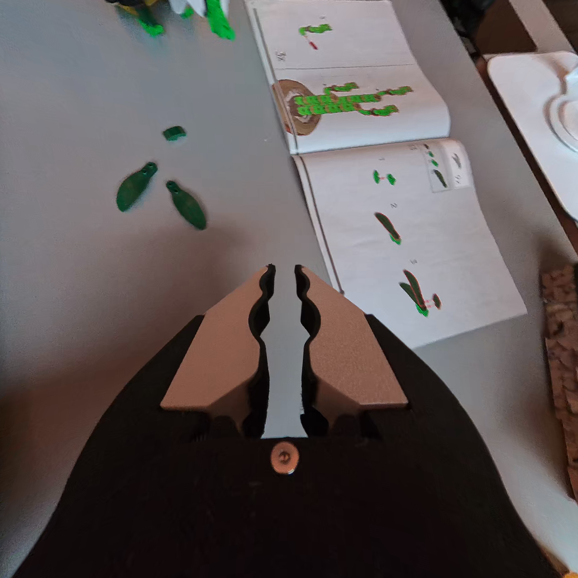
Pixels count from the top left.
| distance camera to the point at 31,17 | 215 mm |
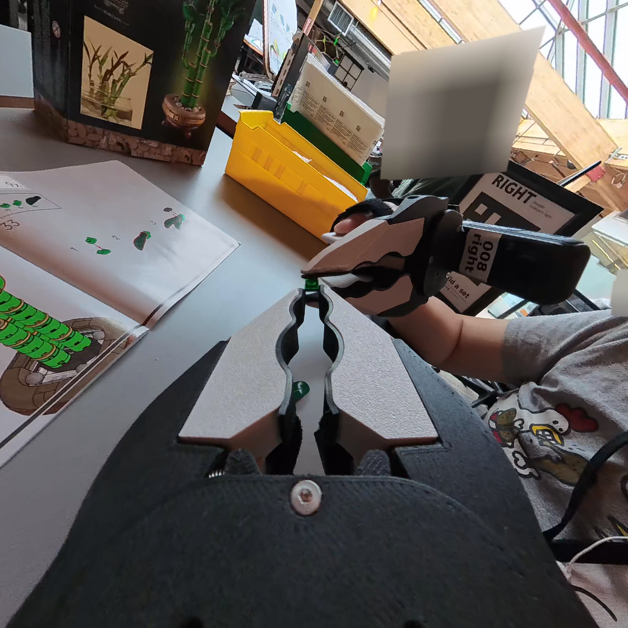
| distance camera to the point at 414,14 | 4802 mm |
